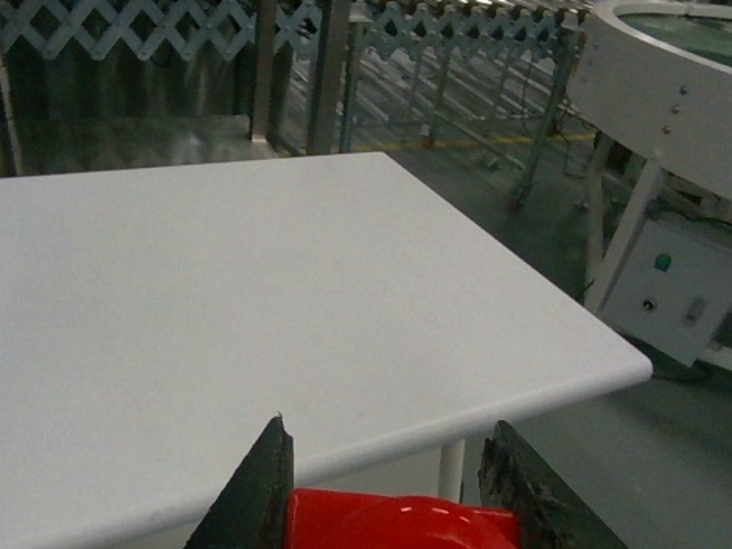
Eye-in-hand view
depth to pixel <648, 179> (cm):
153.7
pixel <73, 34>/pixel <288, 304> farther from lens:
pixel <73, 34>
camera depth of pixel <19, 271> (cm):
53.9
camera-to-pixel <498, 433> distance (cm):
9.5
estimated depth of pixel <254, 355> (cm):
49.5
